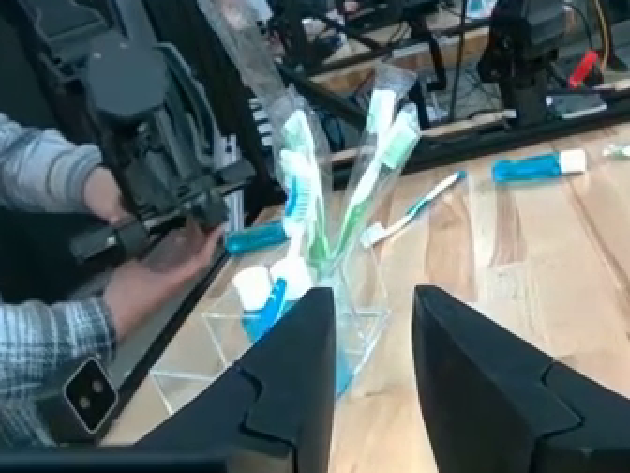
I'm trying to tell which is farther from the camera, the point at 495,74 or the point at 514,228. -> the point at 495,74
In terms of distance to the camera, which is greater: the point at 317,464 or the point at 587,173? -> the point at 587,173
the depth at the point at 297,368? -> 7.4 centimetres
